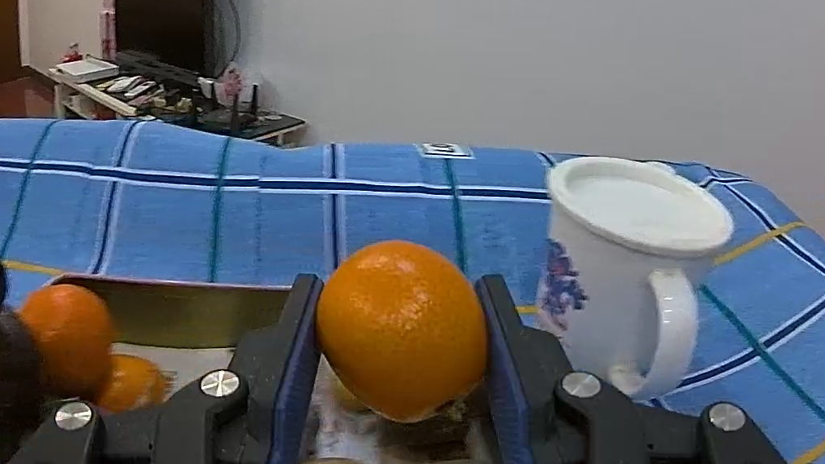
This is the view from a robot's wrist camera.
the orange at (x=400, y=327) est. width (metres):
0.034
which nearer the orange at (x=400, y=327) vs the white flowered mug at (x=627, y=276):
orange
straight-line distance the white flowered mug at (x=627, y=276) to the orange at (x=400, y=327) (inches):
5.8
